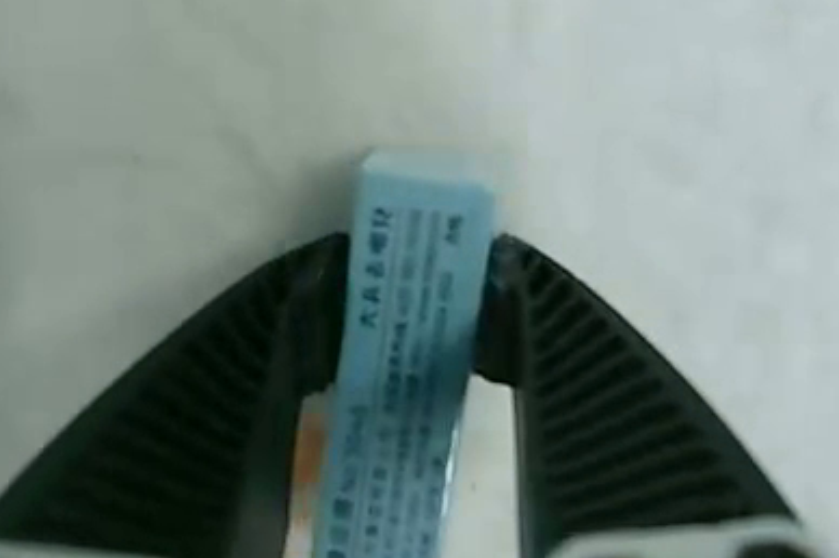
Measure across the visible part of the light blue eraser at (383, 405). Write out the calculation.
True size ≈ 1.7 cm
Endpoints: (330, 398), (461, 416)
Size in pixels = √((461 - 330)² + (416 - 398)²) = 132 px
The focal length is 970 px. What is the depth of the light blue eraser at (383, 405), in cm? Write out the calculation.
Depth = focal length × true size / size in pixels = 970 × 1.7 / 132 = 12.5 cm
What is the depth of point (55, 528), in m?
0.085
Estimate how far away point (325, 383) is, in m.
0.126
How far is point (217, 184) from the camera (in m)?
0.146
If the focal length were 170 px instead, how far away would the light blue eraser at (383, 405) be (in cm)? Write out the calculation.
Depth = focal length × true size / size in pixels = 170 × 1.7 / 132 = 2.2 cm
